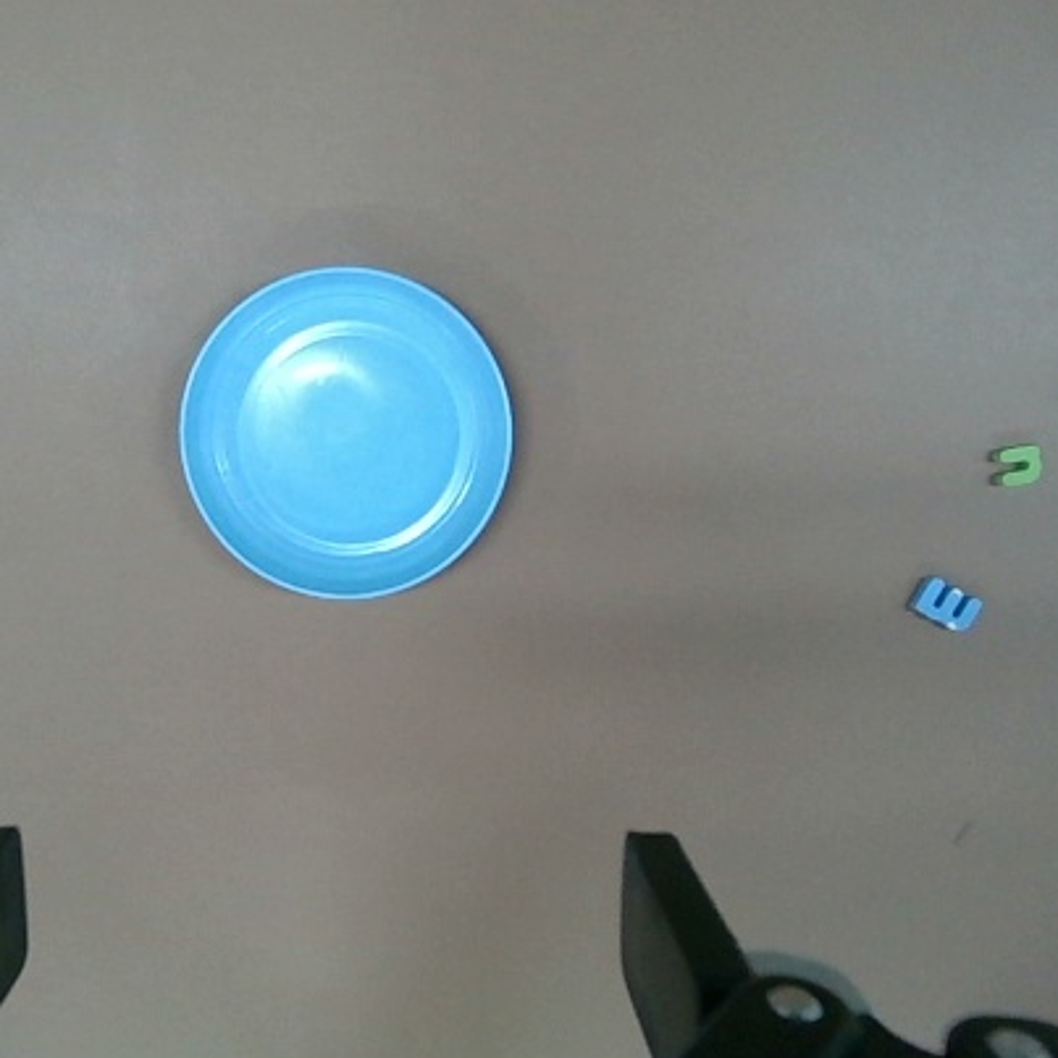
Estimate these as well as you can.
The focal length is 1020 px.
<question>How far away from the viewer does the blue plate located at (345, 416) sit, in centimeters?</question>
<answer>It's roughly 63.0 cm from the lens.</answer>
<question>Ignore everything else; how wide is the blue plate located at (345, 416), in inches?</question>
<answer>I'd put it at 7.8 in.</answer>
